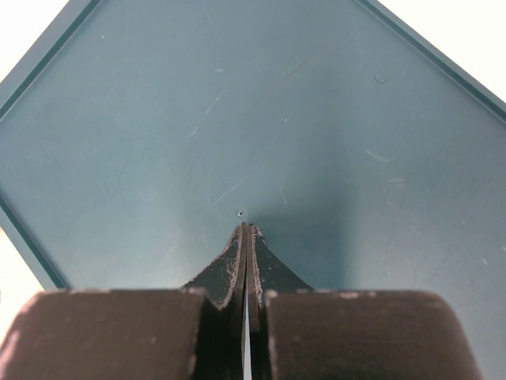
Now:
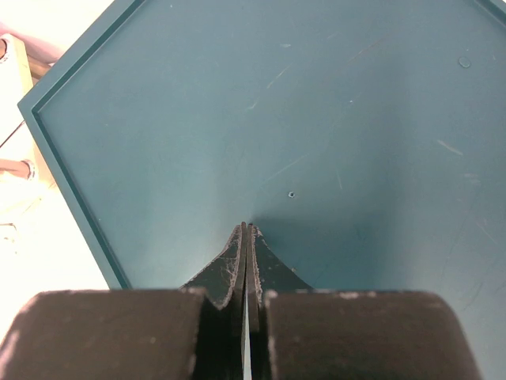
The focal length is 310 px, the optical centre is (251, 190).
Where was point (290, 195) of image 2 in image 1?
[239, 214]
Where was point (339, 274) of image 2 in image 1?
hidden
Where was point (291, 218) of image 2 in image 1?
hidden
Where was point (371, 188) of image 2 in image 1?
[313, 199]
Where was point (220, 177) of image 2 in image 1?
[171, 203]
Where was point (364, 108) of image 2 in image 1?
[298, 125]
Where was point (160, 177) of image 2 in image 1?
[111, 209]
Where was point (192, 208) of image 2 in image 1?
[146, 237]
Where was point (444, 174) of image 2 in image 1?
[375, 181]
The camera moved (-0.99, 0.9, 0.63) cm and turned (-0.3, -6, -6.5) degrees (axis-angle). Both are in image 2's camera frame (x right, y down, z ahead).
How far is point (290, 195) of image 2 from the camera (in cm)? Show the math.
Match in image 1: (239, 214)
Lens distortion: small
With the camera's turn undone = (239, 214) rotated by (0.3, 6, 6.5) degrees = (269, 213)
Disparity in x = 269 - 290 = -21 px
Pixels from centre = 269 - 251 = 18 px
Depth = (focal length × move right - pixels from centre × move ahead) / disparity = (310 × (-0.99) - 18 × 0.63) / (-21) = (-306.9 - 11.34) / (-21) = -318.24 / (-21) = 15.2 cm
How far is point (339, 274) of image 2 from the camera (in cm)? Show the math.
Match in image 1: hidden, so can't triangulate
Depth by eye ≈ 14.0 cm
